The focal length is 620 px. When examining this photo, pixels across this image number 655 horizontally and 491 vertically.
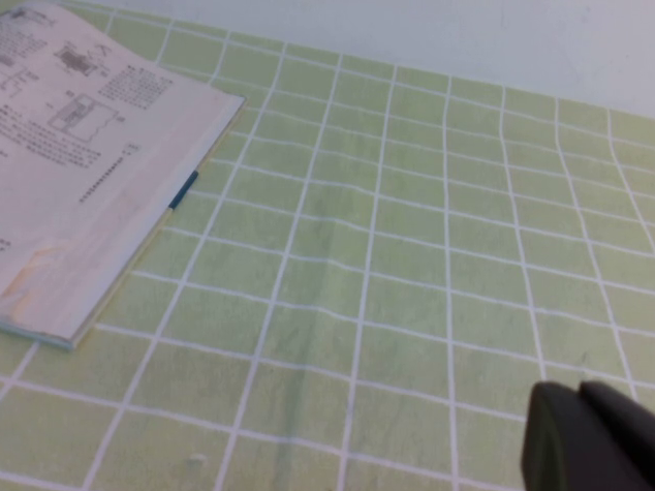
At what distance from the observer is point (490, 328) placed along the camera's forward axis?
34.8 centimetres

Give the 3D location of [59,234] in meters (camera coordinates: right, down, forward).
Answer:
(-0.142, -0.006, 0.334)

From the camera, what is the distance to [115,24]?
0.530 meters

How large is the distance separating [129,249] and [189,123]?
13.7 centimetres

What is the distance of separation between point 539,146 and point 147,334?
36.6 centimetres

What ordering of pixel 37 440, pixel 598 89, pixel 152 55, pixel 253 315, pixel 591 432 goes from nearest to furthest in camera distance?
pixel 591 432
pixel 37 440
pixel 253 315
pixel 152 55
pixel 598 89

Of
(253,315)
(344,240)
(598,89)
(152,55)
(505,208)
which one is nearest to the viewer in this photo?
(253,315)

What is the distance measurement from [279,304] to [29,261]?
0.127m

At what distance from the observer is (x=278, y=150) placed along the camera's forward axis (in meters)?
0.447

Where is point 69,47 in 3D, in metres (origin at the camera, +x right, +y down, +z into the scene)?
(-0.183, -0.141, 0.452)

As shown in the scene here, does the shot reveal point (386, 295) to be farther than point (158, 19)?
No

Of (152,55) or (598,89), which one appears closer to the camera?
(152,55)

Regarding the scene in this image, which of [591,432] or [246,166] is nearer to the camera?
[591,432]

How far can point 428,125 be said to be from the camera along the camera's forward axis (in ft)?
1.692

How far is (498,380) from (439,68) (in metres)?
0.344

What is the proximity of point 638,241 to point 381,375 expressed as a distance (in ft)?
0.795

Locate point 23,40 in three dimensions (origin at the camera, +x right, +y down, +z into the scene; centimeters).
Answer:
(-20.6, -13.9, 43.1)

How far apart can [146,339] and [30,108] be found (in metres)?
0.186

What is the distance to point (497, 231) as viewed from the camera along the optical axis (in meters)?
0.420

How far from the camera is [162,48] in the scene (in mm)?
520

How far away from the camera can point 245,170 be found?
0.421 meters

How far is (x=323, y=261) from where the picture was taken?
0.365 meters

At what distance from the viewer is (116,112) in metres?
0.425
